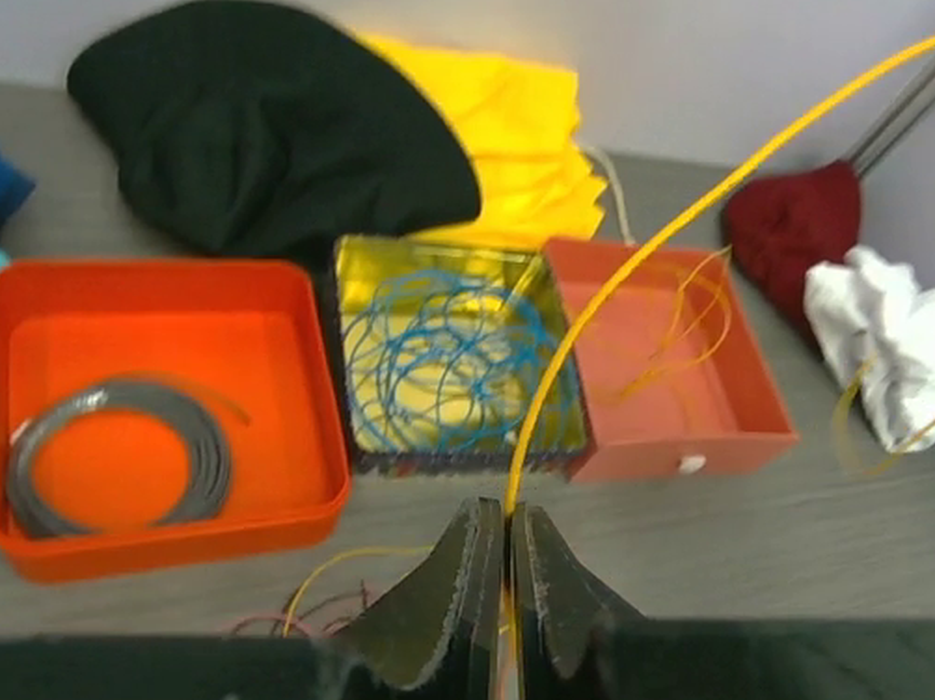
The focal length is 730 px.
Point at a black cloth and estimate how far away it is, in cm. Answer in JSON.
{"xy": [265, 136], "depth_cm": 50.5}
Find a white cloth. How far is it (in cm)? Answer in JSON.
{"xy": [868, 309], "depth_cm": 67.3}
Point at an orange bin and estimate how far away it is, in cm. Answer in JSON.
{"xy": [224, 332], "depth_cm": 51.1}
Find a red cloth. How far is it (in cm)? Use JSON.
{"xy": [786, 224], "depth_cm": 78.6}
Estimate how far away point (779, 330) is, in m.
0.74
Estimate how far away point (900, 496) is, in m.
0.69
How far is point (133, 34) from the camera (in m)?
0.53
